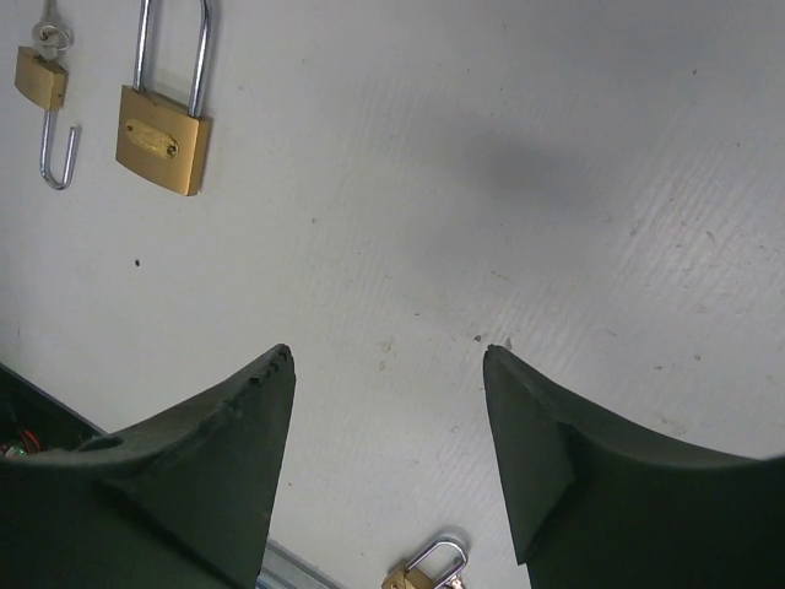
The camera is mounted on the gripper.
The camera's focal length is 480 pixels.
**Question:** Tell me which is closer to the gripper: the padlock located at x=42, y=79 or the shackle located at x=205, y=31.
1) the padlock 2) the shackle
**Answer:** 2)

